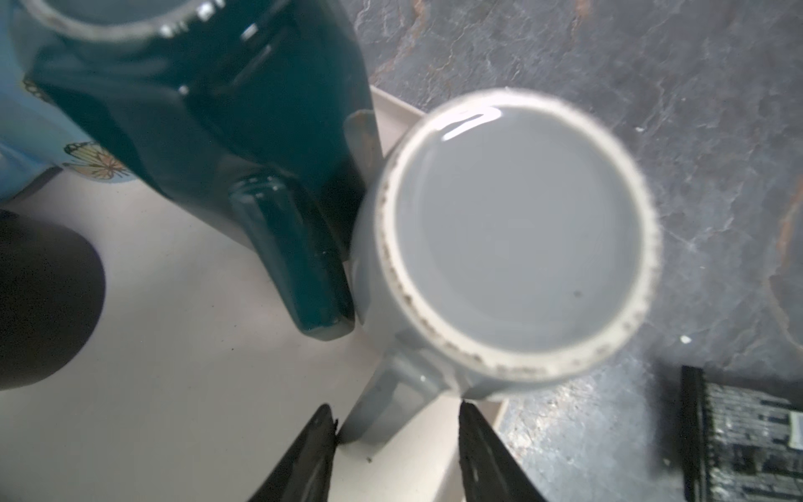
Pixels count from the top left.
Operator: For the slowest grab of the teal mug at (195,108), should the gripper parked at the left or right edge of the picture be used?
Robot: right
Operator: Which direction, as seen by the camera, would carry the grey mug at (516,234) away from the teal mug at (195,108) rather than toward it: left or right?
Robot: right
